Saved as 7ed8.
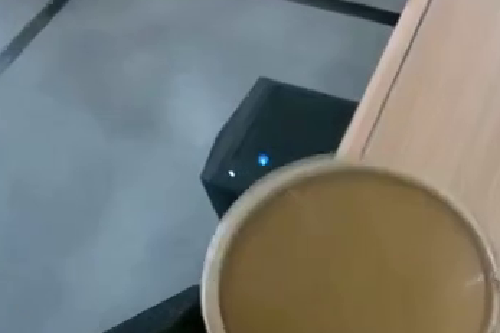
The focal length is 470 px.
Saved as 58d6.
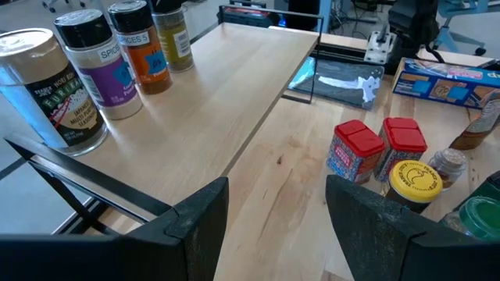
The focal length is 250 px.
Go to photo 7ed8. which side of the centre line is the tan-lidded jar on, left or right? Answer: right
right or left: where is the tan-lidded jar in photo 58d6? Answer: left
